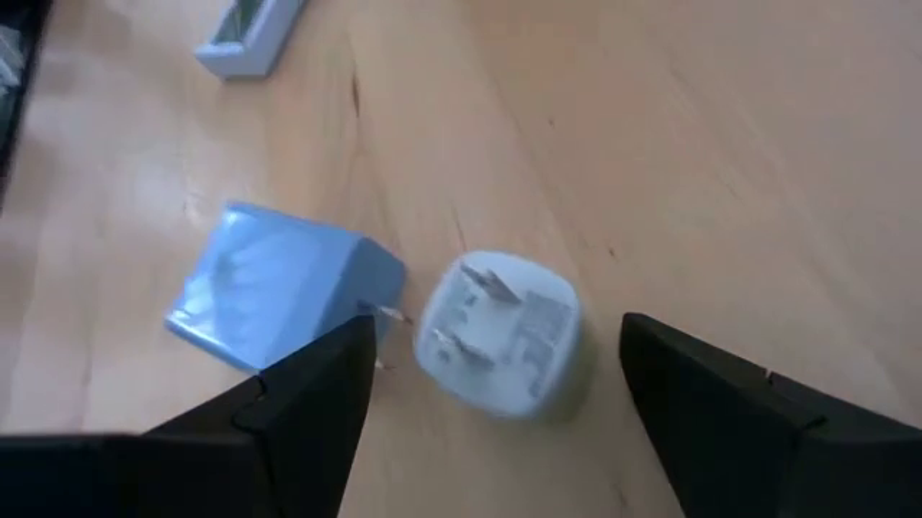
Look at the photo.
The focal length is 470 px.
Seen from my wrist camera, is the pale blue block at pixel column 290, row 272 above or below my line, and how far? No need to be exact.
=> 8 mm up
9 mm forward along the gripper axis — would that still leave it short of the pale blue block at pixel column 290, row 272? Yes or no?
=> Yes
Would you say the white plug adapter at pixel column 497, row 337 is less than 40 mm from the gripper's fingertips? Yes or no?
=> Yes
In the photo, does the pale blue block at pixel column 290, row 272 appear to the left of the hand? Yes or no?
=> Yes
